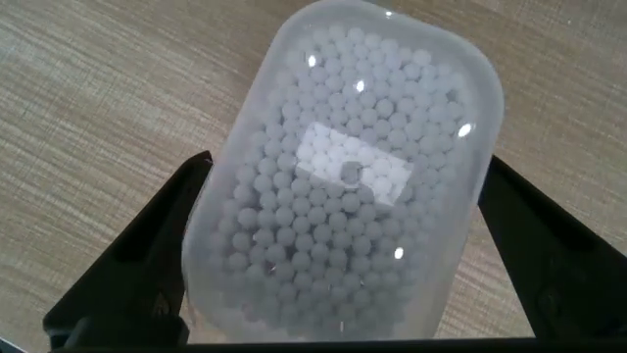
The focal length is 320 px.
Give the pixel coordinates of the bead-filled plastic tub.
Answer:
(342,196)

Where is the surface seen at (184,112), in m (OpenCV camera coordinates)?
(-0.066, -0.032, 0.165)

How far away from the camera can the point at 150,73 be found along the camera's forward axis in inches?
6.62

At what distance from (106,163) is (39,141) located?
37 mm

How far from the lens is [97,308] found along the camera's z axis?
0.062 m

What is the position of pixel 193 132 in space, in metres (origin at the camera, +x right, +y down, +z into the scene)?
(-0.061, -0.021, 0.164)

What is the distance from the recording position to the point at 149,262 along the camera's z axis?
72mm

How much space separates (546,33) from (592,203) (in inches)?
3.67

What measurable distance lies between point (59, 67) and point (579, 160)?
27.5cm

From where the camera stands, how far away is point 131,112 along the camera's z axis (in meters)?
0.165

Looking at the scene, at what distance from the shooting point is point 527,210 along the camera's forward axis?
0.084 metres

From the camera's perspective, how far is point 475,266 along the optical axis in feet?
0.507

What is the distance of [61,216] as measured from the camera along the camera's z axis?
0.158 metres

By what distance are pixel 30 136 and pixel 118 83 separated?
5.1cm

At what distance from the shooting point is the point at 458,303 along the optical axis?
0.499ft
